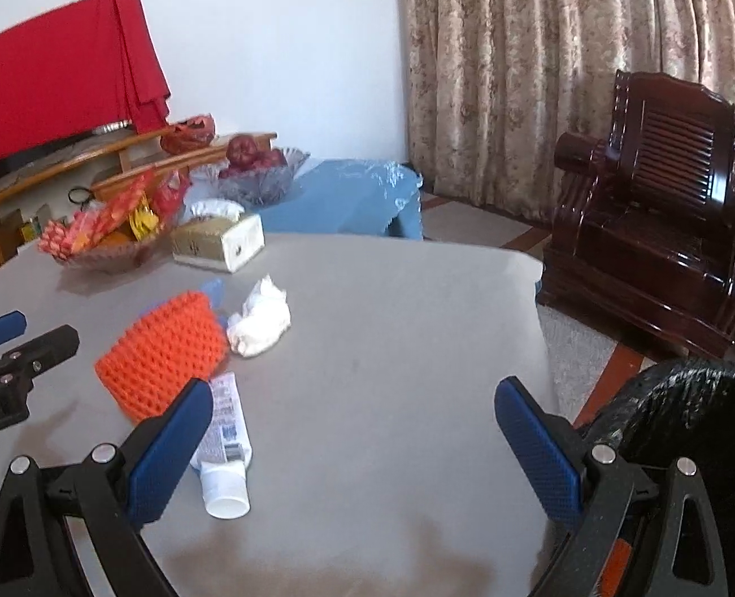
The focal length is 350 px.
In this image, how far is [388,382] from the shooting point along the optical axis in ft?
0.887

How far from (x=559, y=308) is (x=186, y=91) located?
1933 millimetres

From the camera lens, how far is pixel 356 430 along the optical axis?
0.232 meters

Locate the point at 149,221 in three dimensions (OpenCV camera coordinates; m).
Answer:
(-0.346, -0.121, 0.464)

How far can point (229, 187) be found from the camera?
58.9cm

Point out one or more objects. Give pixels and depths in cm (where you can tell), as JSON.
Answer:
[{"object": "black-lined bin", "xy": [709, 425]}, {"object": "white tube", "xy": [226, 453], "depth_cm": 20.3}]

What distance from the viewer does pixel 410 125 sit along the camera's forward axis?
232.2 centimetres

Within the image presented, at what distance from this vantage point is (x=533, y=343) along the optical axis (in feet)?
0.976

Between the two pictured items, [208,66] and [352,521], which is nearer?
[352,521]

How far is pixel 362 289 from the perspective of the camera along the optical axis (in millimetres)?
387

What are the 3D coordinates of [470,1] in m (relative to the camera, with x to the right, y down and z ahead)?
(0.654, -1.792, 1.451)

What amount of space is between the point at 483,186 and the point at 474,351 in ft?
6.526

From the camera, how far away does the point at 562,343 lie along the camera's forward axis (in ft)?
3.255

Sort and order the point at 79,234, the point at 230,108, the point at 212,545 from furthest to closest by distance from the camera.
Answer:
the point at 230,108 > the point at 79,234 > the point at 212,545

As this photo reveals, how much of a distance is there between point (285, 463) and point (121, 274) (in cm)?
44.8

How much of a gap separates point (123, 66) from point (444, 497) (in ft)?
5.129

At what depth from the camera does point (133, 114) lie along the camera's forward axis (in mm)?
975

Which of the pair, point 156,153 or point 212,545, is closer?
point 212,545
